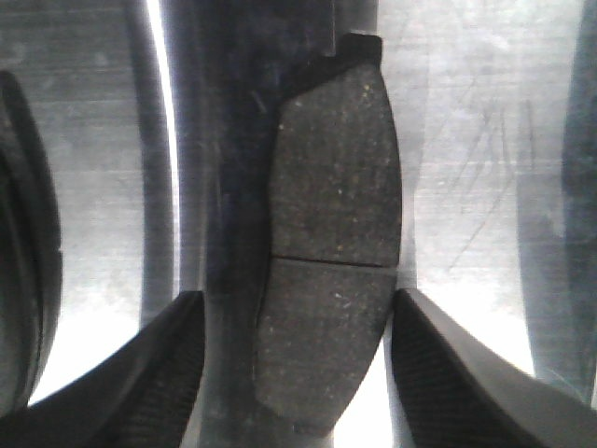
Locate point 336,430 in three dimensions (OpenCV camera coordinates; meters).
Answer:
(0.012, 0.070, 0.148)

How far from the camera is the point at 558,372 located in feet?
0.454

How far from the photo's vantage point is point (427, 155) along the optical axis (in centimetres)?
12.3

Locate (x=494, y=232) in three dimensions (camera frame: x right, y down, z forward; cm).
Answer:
(5.4, 0.6, 12.9)

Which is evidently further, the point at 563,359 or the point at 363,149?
the point at 563,359

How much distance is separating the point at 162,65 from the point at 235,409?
0.352ft

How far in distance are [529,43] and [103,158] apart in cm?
11.6

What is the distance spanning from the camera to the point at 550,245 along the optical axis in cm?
12.8

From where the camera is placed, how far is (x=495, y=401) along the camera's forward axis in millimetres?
70

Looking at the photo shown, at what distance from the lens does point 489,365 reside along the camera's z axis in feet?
0.269

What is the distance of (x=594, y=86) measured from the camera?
0.377ft

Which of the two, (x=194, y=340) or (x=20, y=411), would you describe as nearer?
(x=20, y=411)

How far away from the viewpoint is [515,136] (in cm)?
12.2

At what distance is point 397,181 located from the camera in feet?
0.357

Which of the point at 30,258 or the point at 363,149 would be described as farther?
the point at 30,258

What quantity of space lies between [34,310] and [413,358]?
10.8cm

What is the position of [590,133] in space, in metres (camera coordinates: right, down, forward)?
(0.075, -0.020, 0.119)

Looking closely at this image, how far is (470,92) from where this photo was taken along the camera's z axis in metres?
0.118

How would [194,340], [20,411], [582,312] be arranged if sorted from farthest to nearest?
[582,312], [194,340], [20,411]

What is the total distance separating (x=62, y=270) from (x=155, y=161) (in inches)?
1.83

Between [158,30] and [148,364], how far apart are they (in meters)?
0.084

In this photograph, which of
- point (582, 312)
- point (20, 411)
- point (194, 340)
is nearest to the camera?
point (20, 411)

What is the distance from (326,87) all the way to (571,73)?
0.061 m
